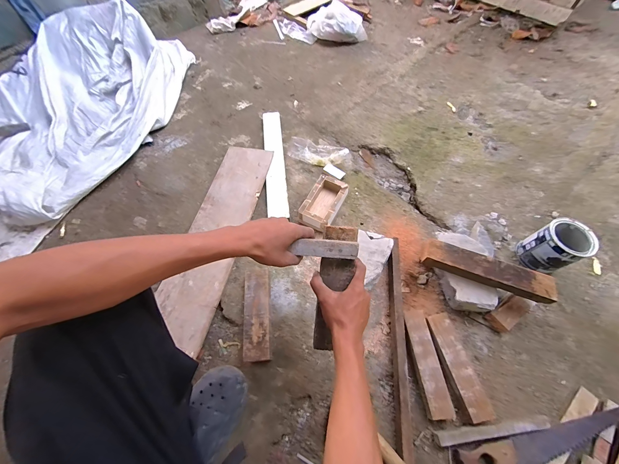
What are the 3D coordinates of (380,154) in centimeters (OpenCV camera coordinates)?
(27.8, -30.2, 101.8)

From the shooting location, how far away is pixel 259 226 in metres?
0.391

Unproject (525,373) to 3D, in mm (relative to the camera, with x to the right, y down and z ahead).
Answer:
(509, 333, 613)

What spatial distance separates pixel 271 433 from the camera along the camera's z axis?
1.840 feet

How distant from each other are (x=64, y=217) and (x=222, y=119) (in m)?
0.643

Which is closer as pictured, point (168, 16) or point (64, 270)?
point (64, 270)

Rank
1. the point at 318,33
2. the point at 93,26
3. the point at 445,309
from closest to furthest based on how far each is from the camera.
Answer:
the point at 445,309
the point at 93,26
the point at 318,33

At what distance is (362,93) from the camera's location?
1141mm

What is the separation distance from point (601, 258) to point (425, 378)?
0.675 m

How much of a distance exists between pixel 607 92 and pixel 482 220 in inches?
39.07

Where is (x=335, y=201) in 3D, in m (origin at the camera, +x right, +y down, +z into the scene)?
(0.080, -0.092, 0.792)

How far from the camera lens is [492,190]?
893mm

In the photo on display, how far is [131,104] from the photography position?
1020 millimetres

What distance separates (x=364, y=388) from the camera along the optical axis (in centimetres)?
35.7

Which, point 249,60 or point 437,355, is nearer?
point 437,355

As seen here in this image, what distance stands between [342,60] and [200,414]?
1.488 metres

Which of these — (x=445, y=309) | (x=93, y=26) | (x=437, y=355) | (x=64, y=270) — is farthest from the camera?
(x=93, y=26)

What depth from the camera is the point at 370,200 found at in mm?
861

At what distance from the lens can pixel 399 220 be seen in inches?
32.45

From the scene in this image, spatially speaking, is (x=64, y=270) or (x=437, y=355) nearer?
(x=64, y=270)

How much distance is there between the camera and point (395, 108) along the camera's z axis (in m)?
1.089

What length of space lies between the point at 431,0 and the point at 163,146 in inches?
72.05

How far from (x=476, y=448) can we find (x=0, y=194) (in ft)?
4.603
